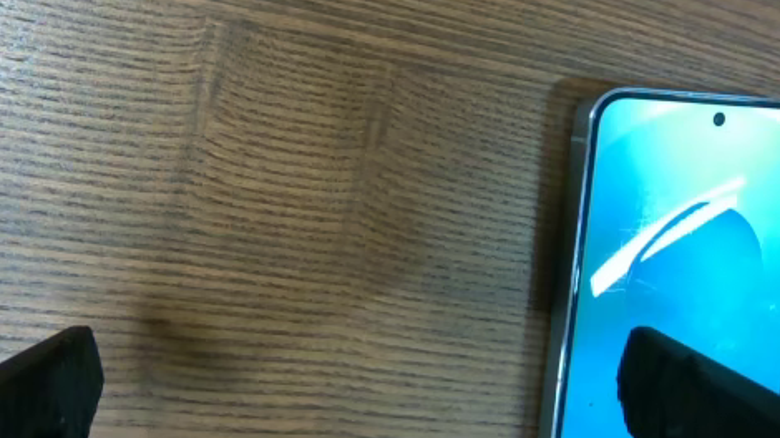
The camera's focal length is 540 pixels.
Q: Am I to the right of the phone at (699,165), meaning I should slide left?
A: No.
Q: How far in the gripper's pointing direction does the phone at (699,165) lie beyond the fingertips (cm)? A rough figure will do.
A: 5 centimeters.
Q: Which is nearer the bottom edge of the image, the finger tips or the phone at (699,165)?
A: The finger tips.
